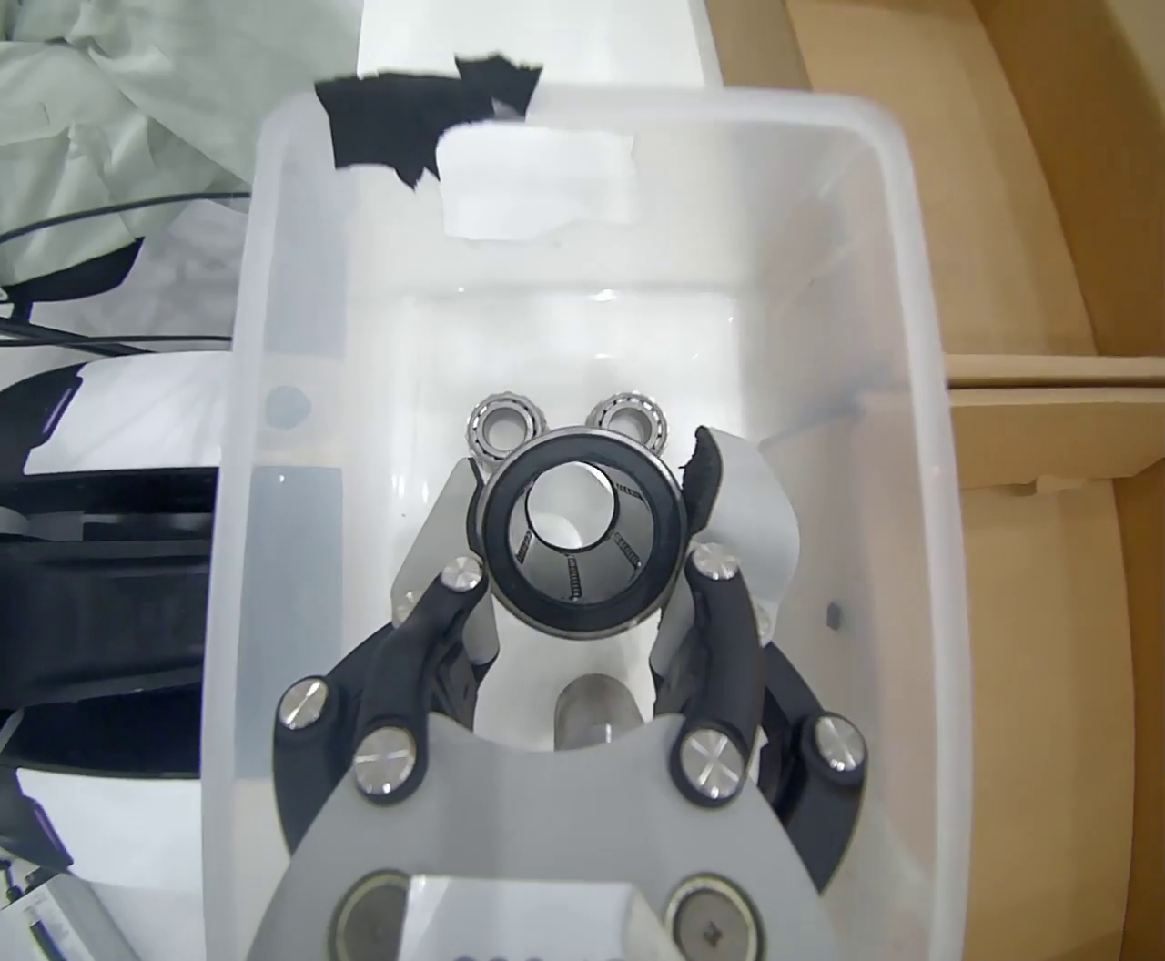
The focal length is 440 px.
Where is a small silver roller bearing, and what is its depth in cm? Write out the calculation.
Location: (503, 421)
Edges: (469, 448), (532, 402)
Apparent size = √((532 − 469)² + (448 − 402)²) = 78 px
Physical size ≈ 3.4 cm
Depth = focal length × physical size / apparent size = 440 × 3.4 / 78 = 19.2 cm
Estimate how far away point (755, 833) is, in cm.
5.2
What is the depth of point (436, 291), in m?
0.216
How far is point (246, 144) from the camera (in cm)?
38.6
